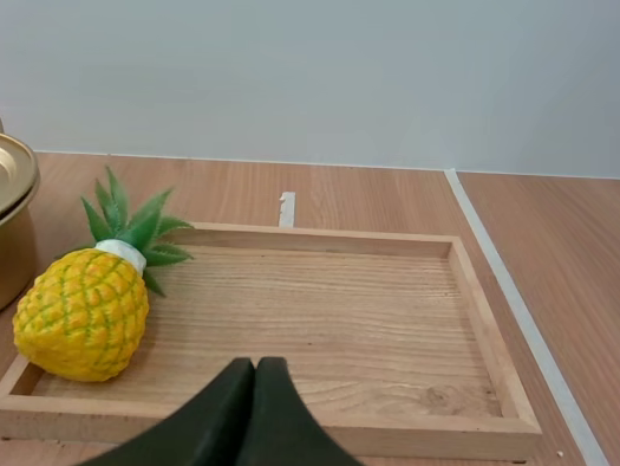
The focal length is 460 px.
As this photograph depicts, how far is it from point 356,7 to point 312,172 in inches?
5.97

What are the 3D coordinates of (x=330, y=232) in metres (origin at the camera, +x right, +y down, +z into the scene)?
(0.015, 0.000, 0.337)

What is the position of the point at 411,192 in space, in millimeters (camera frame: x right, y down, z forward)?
(97, -39, 440)

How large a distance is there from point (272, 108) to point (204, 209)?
12.1cm

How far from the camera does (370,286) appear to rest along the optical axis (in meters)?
0.312

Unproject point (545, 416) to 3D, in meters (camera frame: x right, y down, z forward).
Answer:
(0.128, 0.100, 0.243)

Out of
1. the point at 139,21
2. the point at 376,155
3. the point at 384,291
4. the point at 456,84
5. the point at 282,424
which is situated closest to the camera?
the point at 282,424

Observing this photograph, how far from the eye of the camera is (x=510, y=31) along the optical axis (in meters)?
0.396

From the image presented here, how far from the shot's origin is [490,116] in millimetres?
444

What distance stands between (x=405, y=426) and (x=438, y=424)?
0.016 metres

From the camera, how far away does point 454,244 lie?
33.2 cm

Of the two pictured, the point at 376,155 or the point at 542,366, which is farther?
the point at 376,155

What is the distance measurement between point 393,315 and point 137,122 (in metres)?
0.318

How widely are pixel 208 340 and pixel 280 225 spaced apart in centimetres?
14.0

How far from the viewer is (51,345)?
0.206 metres

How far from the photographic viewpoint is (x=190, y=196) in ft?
1.354

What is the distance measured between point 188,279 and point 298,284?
7.4cm

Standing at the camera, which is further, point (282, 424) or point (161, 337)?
point (161, 337)

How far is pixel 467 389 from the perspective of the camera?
0.247 metres

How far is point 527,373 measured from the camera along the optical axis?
267 millimetres

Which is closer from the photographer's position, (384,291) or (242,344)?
(242,344)

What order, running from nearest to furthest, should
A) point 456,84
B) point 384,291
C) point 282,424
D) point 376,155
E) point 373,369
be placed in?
point 282,424
point 373,369
point 384,291
point 456,84
point 376,155

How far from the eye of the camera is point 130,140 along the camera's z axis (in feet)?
1.520
